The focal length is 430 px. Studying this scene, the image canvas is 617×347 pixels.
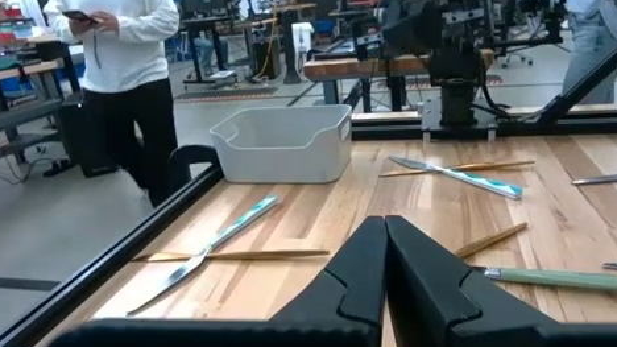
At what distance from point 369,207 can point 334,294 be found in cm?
46.7

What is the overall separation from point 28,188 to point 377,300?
4.061m

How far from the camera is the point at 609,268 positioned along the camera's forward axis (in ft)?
1.156

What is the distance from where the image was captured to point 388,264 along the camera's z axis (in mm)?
83

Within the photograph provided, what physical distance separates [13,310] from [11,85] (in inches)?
102.39

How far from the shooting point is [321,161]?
0.593 m

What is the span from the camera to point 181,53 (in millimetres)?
5977

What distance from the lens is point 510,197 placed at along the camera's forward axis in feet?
1.635

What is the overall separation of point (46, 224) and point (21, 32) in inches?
83.29

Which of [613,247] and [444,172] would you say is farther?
[444,172]

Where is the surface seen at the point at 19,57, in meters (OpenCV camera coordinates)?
(-2.368, -0.958, 3.705)

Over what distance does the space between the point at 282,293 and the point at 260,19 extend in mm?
4896

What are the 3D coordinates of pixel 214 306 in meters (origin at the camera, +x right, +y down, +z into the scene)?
(-0.082, 0.118, 0.391)

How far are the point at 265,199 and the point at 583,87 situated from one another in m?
0.522

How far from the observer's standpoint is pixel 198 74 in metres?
5.593

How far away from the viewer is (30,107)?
11.852 ft

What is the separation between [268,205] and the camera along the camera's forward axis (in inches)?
22.20

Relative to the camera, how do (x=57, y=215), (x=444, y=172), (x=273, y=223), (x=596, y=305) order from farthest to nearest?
1. (x=57, y=215)
2. (x=444, y=172)
3. (x=273, y=223)
4. (x=596, y=305)

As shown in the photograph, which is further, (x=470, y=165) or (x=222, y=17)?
(x=222, y=17)

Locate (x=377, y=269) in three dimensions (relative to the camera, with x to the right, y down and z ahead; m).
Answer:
(0.012, 0.017, 0.073)

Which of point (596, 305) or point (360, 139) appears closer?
point (596, 305)

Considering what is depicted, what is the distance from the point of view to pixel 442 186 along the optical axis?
55.3 centimetres

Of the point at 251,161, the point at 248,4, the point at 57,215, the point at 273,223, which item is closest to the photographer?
the point at 273,223
